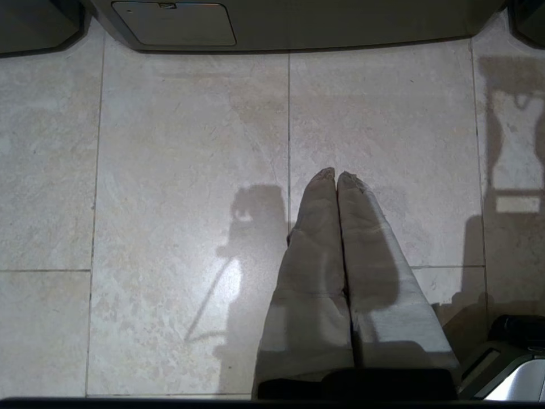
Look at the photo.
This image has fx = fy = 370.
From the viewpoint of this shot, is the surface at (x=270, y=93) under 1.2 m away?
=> yes
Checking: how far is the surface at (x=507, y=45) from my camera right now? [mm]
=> approx. 644 mm
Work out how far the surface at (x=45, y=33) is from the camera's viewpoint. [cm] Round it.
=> approx. 64 cm
